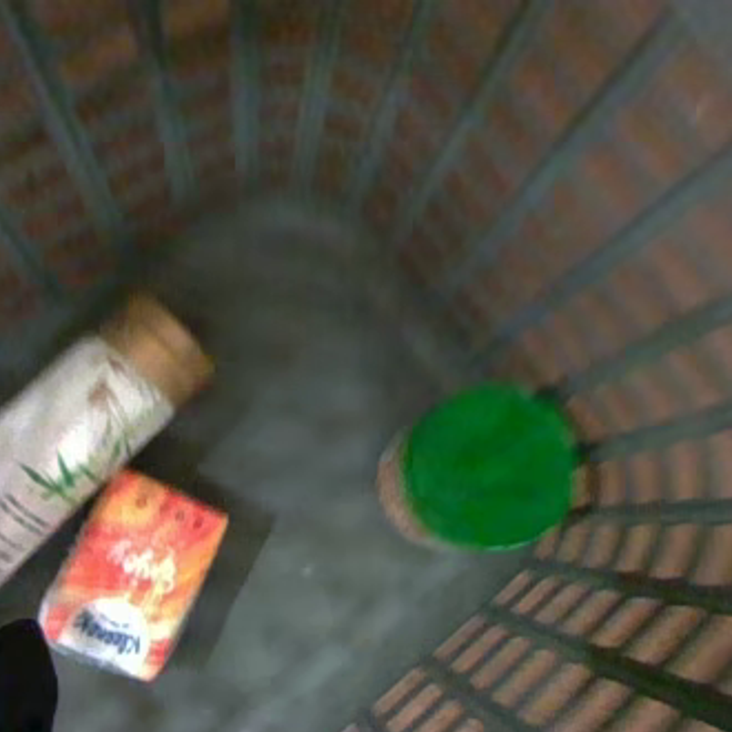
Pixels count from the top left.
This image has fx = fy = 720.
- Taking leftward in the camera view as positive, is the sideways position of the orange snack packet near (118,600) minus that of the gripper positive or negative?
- Positive.
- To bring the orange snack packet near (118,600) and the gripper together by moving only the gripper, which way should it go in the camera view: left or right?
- Left.
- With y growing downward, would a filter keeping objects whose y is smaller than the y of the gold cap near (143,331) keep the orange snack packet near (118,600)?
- No.
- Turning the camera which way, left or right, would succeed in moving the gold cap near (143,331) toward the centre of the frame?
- Left.
